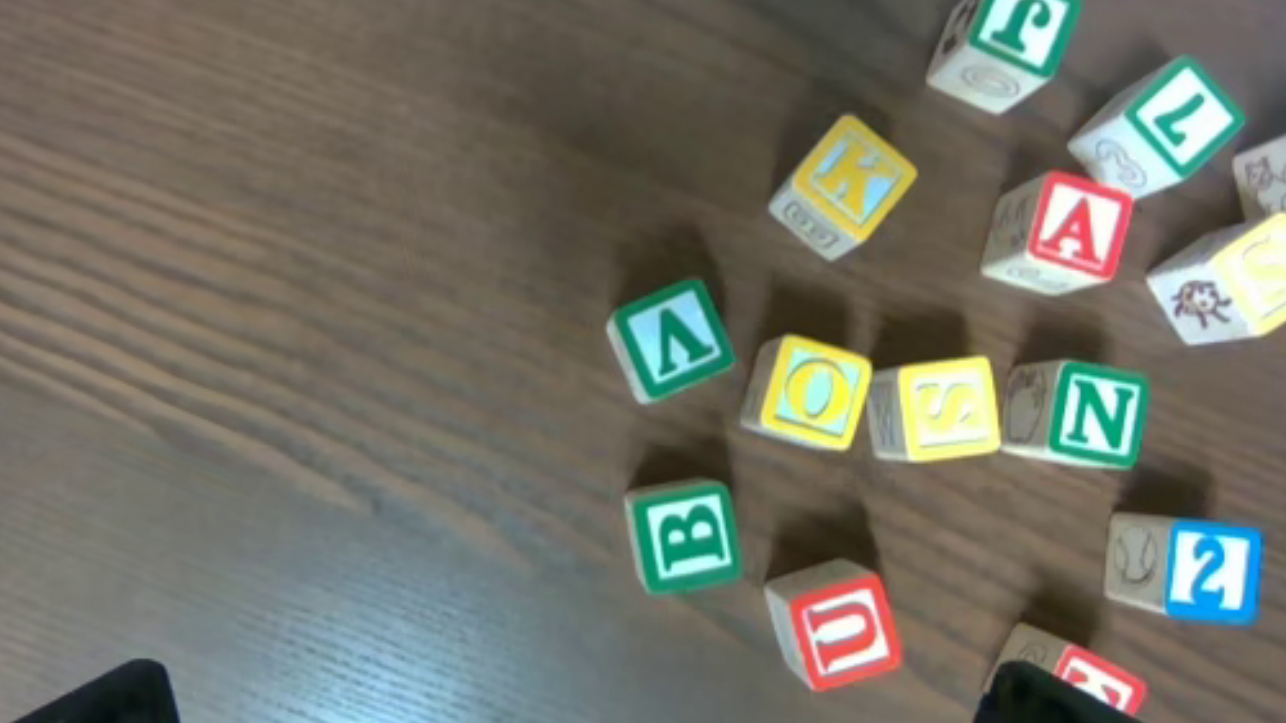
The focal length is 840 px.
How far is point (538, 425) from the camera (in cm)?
28.7
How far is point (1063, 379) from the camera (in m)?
0.26
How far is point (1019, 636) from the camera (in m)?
0.28
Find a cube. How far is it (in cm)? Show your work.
Position in the image: (850, 183)
Opposite edges: (805, 158), (882, 222)
Size in pixels = √((882 - 805)² + (222 - 158)²) = 100 px
Physical size ≈ 3.1 cm
Distance = focal length · physical size / size in pixels = 840 · 3.1 / 100 = 26.0 cm
